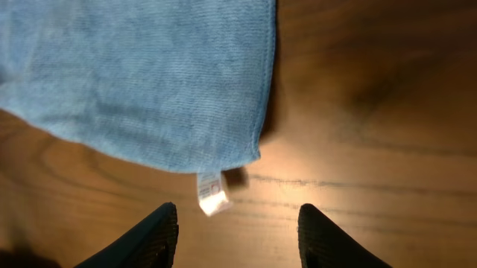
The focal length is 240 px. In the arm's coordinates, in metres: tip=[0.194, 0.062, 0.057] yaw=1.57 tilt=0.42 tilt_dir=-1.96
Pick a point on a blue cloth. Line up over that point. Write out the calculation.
Blue cloth: pixel (136, 75)
Where the gripper would land: (278, 159)
Error right in the image ≈ -0.113 m
Error up in the image ≈ 0.052 m
Image right, in the arm's axes = (cos(yaw), sin(yaw)) = (cos(1.57), sin(1.57)) = (0.001, 1.000)
Image up, in the arm's axes = (-sin(yaw), cos(yaw)) = (-1.000, 0.001)
Move = error right × image right + error up × image up = -0.113 × (0.001, 1.000) + 0.052 × (-1.000, 0.001) = (-0.052, -0.113) m
Goal = tip + move = (0.194, 0.062) + (-0.052, -0.113) = (0.142, -0.051) m
Length of the move = √((-0.052)² + (-0.113)²) = 0.124 m
Already lined up (within 0.02 m)? 0.124 ≥ 0.02, so no
